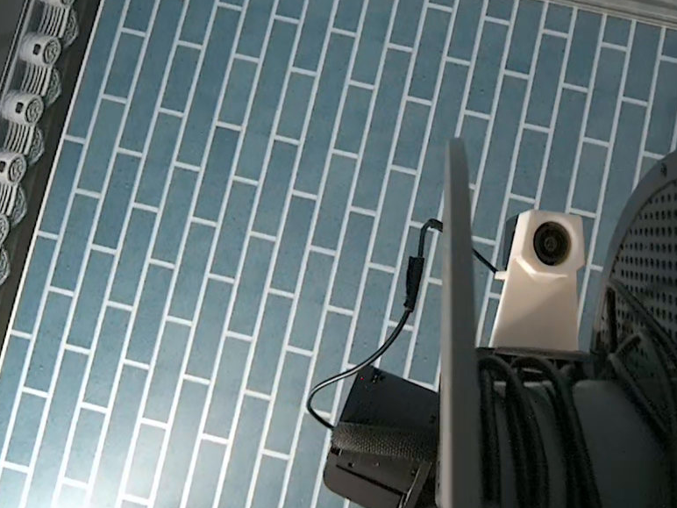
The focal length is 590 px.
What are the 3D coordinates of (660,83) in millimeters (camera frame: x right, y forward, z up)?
(434, 715, 213)

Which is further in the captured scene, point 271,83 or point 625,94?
point 271,83

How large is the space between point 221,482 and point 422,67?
570mm

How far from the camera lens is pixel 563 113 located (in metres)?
0.743

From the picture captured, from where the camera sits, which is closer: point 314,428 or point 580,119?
point 580,119

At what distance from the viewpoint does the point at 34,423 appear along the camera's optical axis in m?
0.891

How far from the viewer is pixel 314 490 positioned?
31.77 inches

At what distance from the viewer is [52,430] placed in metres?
0.885

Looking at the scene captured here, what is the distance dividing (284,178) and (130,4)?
324mm

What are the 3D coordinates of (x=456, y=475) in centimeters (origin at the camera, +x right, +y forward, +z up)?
(1.6, 8.0, -2.7)

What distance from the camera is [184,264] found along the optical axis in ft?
2.793

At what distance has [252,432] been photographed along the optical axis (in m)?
0.825

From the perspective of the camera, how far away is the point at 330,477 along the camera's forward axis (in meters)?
0.361

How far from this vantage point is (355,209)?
0.802 metres

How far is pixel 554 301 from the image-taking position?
0.291 metres

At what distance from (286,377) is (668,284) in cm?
69.5

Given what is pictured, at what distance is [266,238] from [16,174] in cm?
35.3

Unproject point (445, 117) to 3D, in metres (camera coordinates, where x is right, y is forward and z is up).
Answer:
(0.148, 0.778, 0.173)

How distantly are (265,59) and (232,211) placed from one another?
7.93 inches

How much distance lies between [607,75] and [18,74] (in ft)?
2.659

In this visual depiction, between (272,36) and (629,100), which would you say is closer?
(629,100)
